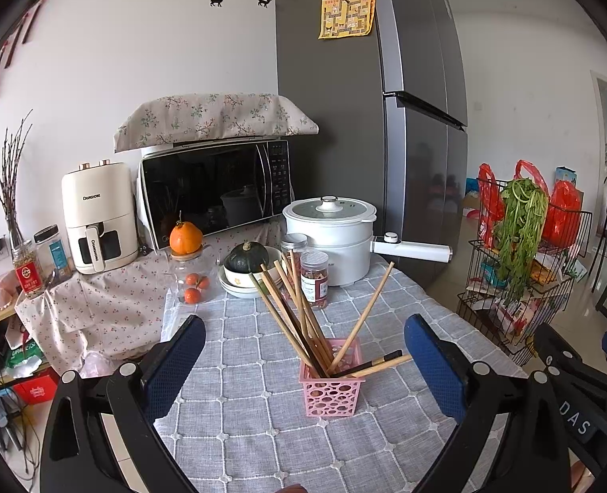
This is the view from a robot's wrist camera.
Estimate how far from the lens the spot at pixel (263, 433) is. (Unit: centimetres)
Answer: 26.7
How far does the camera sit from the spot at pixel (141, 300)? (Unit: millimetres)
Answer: 603
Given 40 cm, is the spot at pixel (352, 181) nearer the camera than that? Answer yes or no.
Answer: no
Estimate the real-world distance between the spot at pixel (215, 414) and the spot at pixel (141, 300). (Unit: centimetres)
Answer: 47.7
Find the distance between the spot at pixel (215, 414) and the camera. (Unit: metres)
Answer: 0.291
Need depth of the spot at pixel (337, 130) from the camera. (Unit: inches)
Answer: 31.3
